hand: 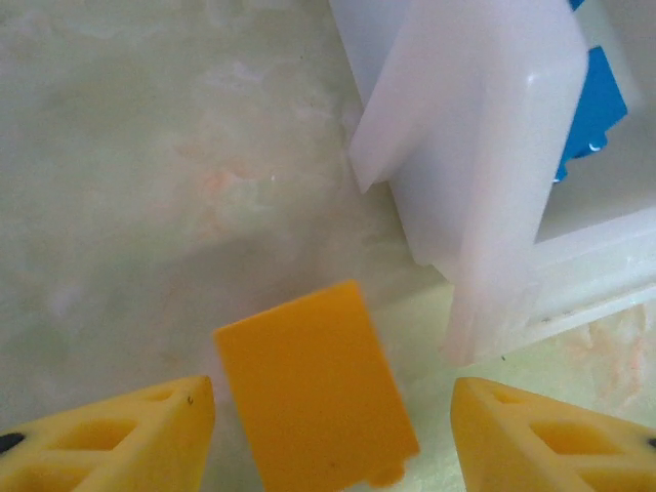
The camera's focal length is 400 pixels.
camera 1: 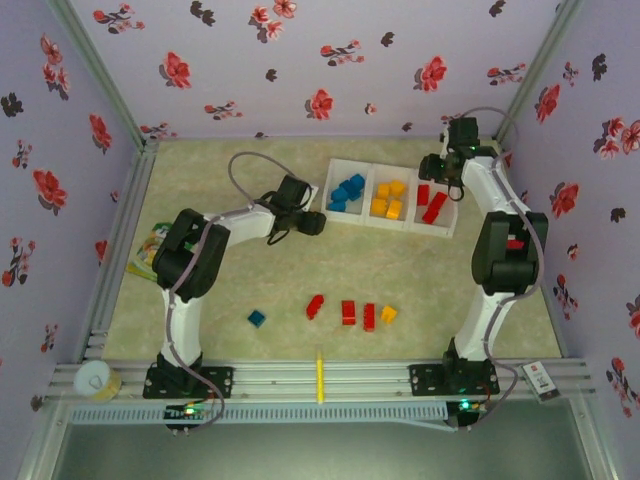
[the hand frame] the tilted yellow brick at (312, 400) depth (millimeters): 81
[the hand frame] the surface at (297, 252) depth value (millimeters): 118
